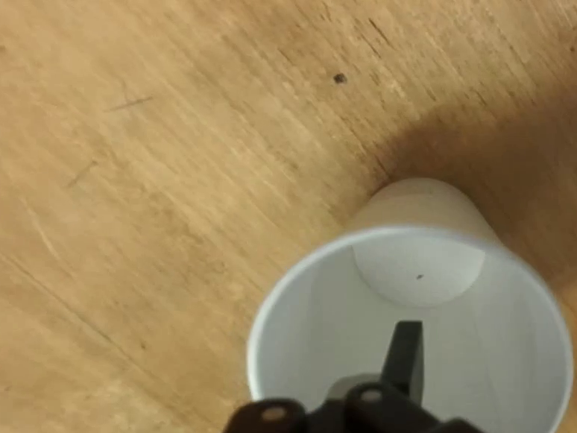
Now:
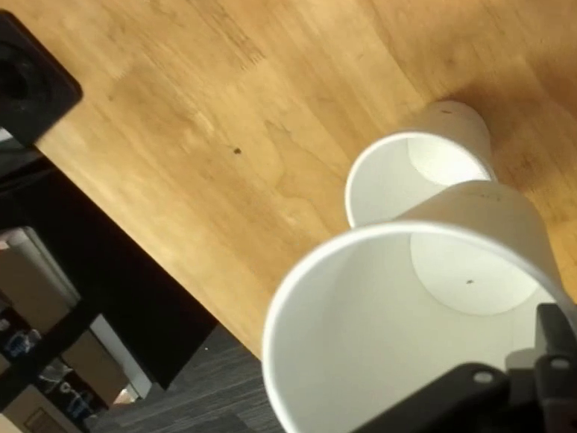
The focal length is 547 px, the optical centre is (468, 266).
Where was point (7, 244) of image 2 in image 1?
out of view
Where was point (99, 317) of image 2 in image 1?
out of view
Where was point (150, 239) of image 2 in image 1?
out of view
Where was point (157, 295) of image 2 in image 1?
out of view
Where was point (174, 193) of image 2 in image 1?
out of view
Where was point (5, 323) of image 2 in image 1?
out of view
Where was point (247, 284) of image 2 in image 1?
out of view
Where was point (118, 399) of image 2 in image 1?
out of view
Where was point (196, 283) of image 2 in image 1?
out of view
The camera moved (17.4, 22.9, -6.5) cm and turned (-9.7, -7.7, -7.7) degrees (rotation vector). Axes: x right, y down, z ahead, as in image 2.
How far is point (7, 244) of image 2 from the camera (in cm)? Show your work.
In image 1: out of view, so can't triangulate
Depth by eye: about 97.6 cm
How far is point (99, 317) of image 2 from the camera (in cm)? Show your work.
In image 1: out of view, so can't triangulate
Depth by eye: about 109.8 cm
